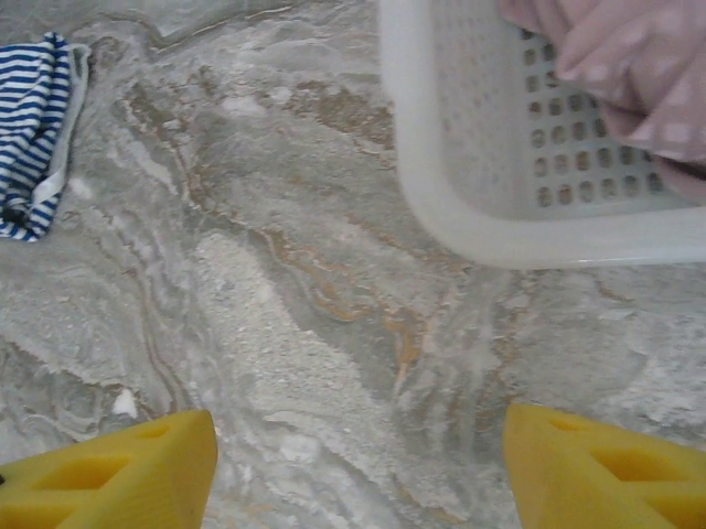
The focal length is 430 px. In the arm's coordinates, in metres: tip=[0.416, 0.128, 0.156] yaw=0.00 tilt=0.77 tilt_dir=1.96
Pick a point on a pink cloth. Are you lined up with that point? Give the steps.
Pink cloth: at (633, 52)
Spot straight below the gripper: (453, 399)
Gap right in the picture: about 0.087 m
Gap up in the picture: about 0.128 m
Picture right, in the arm's axes = (cos(yaw), sin(yaw)) = (cos(0.00), sin(0.00)) = (1.000, 0.000)
Picture up, in the arm's axes = (-sin(yaw), cos(yaw)) = (0.000, 1.000)
Move = gap right * picture right + gap up * picture up = 0.087 * (1.000, 0.000) + 0.128 * (0.000, 1.000) = (0.087, 0.128) m
New position = tip + move = (0.416, 0.128) + (0.087, 0.128) = (0.503, 0.256) m
Distance to move = sqrt(0.087^2 + 0.128^2) = 0.155 m
Lined up (within 0.02 m)? 0.155 >= 0.02, so no
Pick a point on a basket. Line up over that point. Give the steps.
Basket: at (513, 175)
Spot straight below the gripper: (453, 399)
Gap right in the picture: about 0.040 m
Gap up in the picture: about 0.110 m
Picture right, in the arm's axes = (cos(yaw), sin(yaw)) = (cos(0.00), sin(0.00)) = (1.000, 0.000)
Picture up, in the arm's axes = (-sin(yaw), cos(yaw)) = (0.000, 1.000)
Move = gap right * picture right + gap up * picture up = 0.040 * (1.000, 0.000) + 0.110 * (0.000, 1.000) = (0.040, 0.110) m
New position = tip + move = (0.416, 0.128) + (0.040, 0.110) = (0.456, 0.238) m
Distance to move = sqrt(0.040^2 + 0.110^2) = 0.117 m
Lined up before moving (within 0.02 m)? 0.117 >= 0.02, so no
